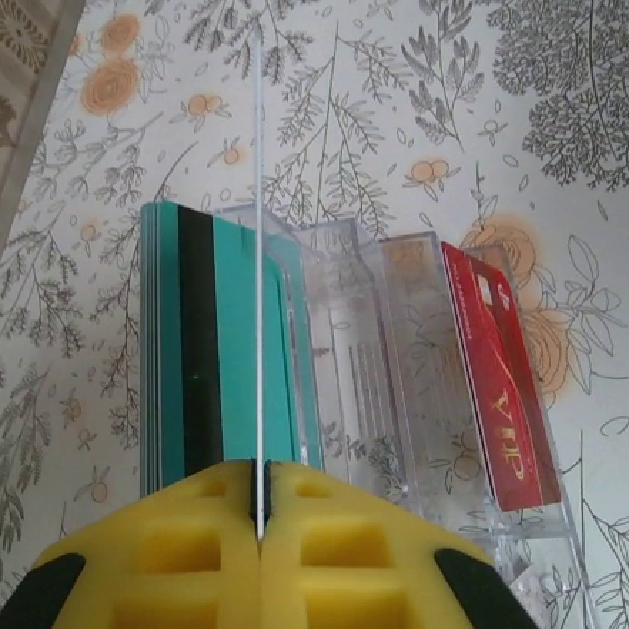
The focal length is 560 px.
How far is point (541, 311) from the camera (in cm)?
22.1
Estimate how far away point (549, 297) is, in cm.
22.1
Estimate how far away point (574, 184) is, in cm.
23.2
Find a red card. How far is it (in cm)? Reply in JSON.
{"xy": [502, 382], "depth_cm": 18.8}
